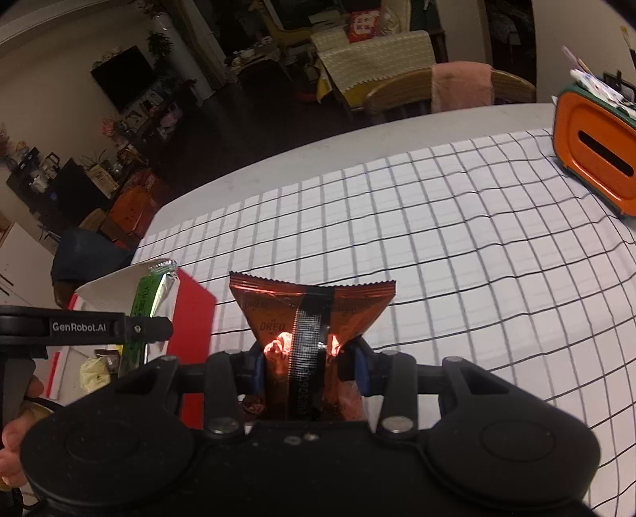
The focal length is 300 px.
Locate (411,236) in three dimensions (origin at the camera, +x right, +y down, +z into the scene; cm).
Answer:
(12.5, -4.5, 35.6)

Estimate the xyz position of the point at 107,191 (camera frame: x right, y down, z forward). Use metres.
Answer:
(-1.795, -0.708, 2.093)

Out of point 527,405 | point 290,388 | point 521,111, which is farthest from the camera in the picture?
point 521,111

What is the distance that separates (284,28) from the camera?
3.365m

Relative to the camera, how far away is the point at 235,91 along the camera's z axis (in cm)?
347.1

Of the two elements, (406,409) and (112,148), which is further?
(112,148)

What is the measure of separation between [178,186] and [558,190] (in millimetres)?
2653

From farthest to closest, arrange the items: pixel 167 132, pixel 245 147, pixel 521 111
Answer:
pixel 167 132 → pixel 245 147 → pixel 521 111

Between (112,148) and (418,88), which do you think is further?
(112,148)

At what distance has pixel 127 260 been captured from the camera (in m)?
0.880

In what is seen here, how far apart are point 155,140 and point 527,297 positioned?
3.568m

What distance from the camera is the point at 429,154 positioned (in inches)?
16.67

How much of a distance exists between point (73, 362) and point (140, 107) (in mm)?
3827

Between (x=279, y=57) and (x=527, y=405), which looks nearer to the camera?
(x=527, y=405)

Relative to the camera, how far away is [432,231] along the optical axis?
13.71 inches

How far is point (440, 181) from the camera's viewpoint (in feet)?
1.265

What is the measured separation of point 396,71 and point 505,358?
187.6 cm

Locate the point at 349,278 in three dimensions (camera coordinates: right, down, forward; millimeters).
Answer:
(46, 8, 355)

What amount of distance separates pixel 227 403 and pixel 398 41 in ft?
6.473

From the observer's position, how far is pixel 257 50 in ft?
9.033

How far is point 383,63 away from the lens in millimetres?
1457

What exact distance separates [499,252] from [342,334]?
0.281 meters

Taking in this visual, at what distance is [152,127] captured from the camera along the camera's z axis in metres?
2.817
